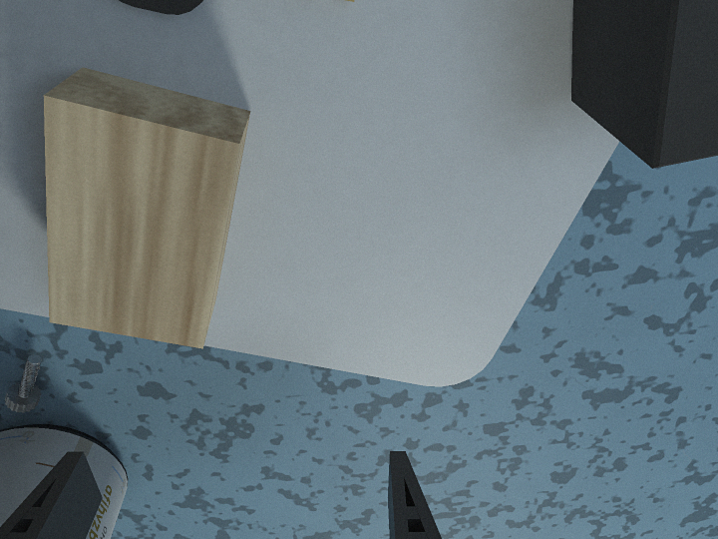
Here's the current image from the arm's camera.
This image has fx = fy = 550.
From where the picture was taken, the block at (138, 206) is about 12.3 cm away.
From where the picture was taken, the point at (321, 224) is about 15.2 cm away.
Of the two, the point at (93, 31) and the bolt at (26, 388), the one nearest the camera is the point at (93, 31).
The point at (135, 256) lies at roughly 13.0 cm from the camera.
